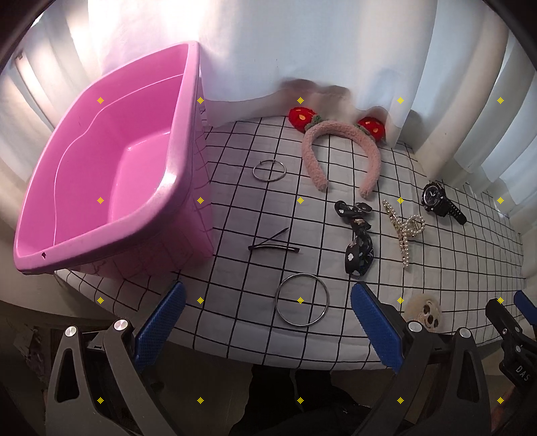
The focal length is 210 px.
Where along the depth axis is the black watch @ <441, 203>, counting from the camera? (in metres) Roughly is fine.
Close to 0.26 m.

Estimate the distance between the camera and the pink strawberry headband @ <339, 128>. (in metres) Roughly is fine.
Looks like 0.35 m.

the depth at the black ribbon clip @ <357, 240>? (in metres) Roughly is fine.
I'd say 0.26 m.

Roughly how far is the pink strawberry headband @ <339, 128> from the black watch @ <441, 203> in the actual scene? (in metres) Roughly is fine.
roughly 0.24 m

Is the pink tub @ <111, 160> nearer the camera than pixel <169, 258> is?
no

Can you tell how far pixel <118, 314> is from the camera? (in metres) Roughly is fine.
Depth: 0.23 m.

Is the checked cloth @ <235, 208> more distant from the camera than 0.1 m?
yes

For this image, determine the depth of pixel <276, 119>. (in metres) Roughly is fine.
0.39 m.

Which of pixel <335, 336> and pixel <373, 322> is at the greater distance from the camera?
Probably pixel <335, 336>.

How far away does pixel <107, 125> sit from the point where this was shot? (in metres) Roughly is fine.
Pixel <107, 125> sits about 0.29 m away.

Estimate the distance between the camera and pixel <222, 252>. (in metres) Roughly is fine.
The depth is 0.28 m.

